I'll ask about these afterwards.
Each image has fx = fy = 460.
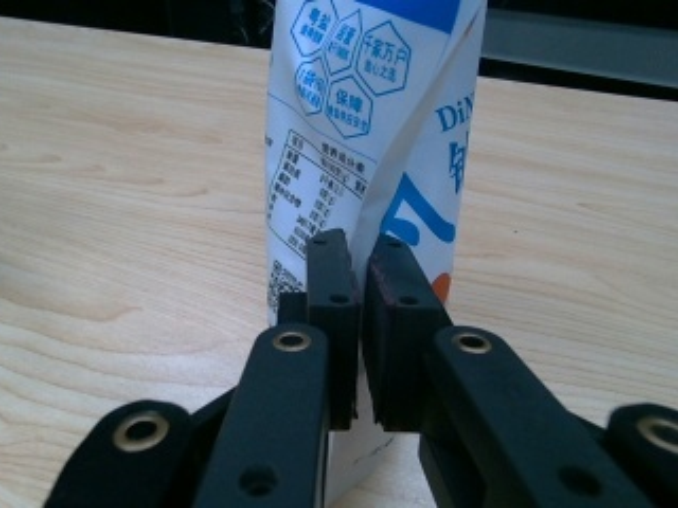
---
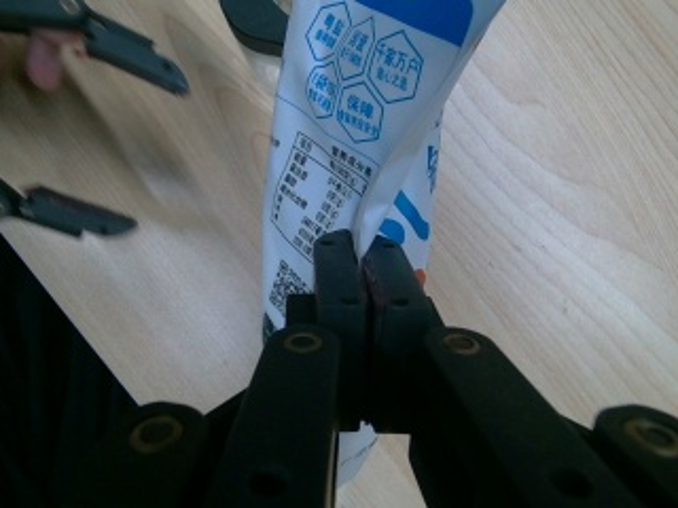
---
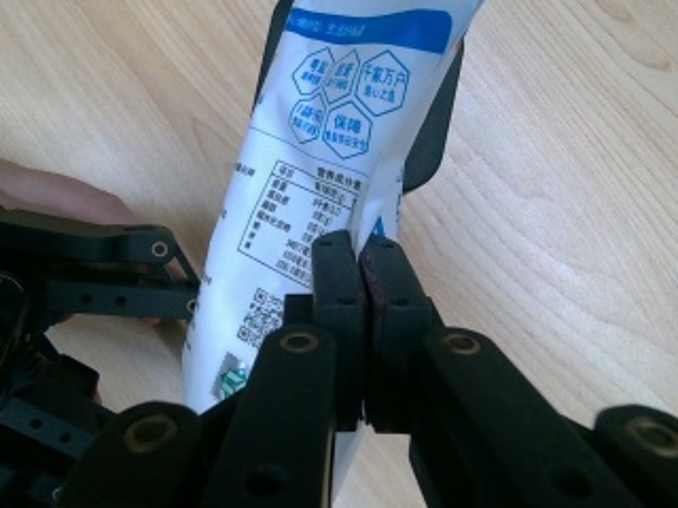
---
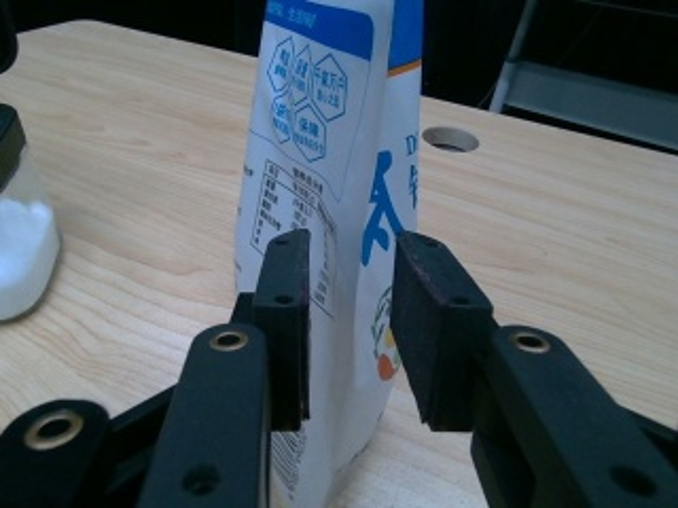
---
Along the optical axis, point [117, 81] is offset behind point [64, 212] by 17 centimeters.
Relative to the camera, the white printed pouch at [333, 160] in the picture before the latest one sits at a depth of 12 centimeters.
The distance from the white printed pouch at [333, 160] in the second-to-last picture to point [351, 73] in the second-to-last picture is 2 centimeters.
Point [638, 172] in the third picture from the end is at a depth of 25 centimeters.
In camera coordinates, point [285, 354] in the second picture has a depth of 7 centimeters.
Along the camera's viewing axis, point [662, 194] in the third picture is 26 centimeters out.
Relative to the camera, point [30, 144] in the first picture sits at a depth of 32 centimeters.
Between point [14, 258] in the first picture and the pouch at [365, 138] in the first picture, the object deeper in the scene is point [14, 258] in the first picture.
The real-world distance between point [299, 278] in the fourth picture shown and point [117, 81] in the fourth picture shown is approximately 46 centimeters.
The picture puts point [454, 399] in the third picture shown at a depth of 6 centimeters.
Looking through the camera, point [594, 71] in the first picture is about 138 centimeters away.
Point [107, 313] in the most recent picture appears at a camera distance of 22 centimeters.
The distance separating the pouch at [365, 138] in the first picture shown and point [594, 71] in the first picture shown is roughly 157 centimeters.
